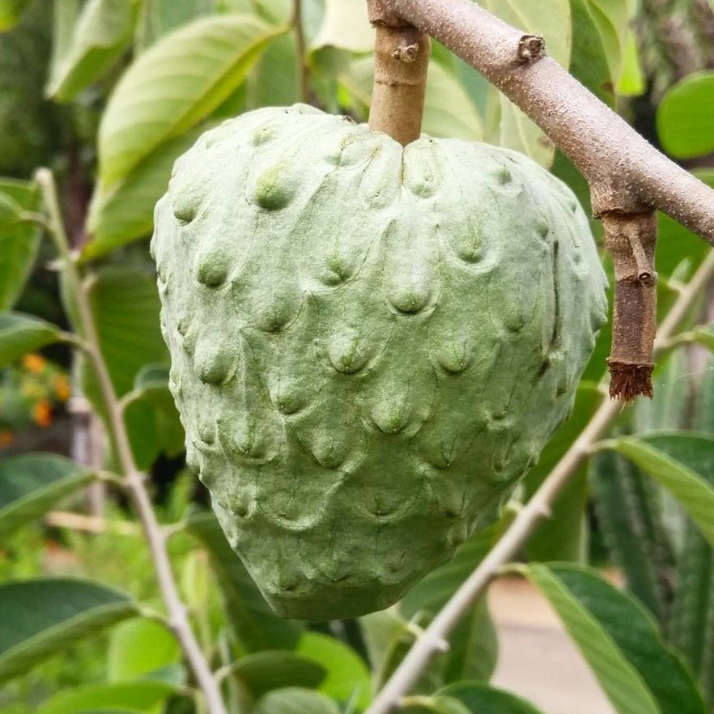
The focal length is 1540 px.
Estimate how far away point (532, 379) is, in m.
0.358
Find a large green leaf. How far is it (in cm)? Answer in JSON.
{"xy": [176, 87], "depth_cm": 50.0}
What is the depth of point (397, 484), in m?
0.353
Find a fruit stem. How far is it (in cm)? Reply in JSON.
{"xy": [633, 302], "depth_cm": 29.3}
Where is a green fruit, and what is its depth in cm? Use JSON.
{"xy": [367, 344], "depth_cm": 34.1}
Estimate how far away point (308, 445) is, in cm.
34.8
